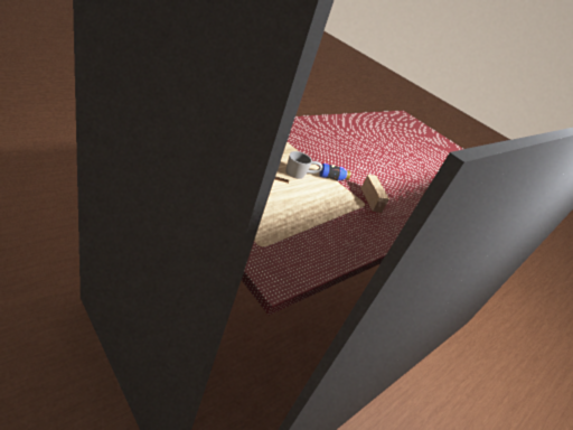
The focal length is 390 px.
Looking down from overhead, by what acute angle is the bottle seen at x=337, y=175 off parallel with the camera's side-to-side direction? ~6°
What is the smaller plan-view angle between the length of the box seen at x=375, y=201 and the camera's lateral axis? ~82°
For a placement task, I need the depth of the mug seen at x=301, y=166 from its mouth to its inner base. ~5 cm
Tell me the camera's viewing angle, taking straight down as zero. ~55°
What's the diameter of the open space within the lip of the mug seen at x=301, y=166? ~6 cm
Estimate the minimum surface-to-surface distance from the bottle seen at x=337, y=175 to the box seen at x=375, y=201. ~5 cm
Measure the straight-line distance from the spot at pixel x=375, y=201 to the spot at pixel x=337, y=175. ~15 cm
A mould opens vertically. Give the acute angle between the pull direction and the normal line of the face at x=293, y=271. ~0°
